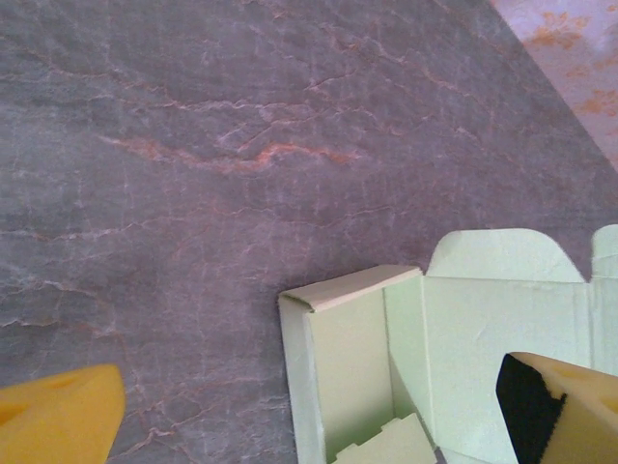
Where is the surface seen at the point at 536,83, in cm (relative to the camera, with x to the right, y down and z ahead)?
(28.2, -18.1, 45.6)

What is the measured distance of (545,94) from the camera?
1.540 ft

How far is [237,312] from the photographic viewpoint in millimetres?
245

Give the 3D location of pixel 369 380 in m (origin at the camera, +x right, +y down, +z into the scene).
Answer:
(0.053, 0.119, 0.307)

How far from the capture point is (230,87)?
9.44 inches

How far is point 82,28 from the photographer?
19.4cm

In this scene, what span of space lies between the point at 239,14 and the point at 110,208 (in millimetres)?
147

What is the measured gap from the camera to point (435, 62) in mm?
351

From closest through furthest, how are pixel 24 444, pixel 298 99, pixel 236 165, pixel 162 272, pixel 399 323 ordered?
pixel 24 444, pixel 162 272, pixel 236 165, pixel 298 99, pixel 399 323

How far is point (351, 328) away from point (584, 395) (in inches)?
9.21

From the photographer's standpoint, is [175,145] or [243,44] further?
[243,44]

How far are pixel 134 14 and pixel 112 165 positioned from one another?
0.278ft

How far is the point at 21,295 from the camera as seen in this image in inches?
7.19

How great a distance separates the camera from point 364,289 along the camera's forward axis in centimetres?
24.7

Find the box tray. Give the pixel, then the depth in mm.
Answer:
(352, 353), 297 mm

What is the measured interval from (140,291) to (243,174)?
0.094 m

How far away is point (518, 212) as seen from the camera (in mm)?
438

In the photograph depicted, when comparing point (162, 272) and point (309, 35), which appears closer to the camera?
point (162, 272)
